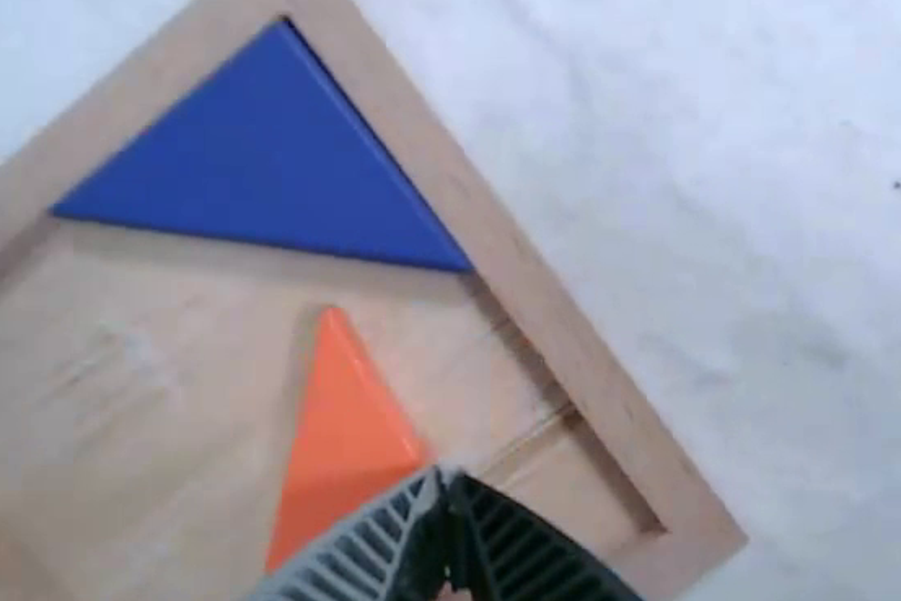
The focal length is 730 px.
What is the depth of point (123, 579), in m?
0.132
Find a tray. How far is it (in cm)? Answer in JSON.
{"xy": [540, 320], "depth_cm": 12.4}
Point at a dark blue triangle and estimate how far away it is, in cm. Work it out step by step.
Pixel: (277, 163)
Edge pixels: (261, 242), (292, 25)
Size in the image = sqrt((292 - 261)^2 + (242 - 25)^2) = 219 px
Actual size: about 3.5 cm
Depth = focal length * actual size / size in the image = 730 * 3.5 / 219 = 11.7 cm
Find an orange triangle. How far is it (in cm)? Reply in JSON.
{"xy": [342, 442], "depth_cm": 12.6}
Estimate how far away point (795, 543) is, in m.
0.129
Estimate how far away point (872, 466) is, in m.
0.127
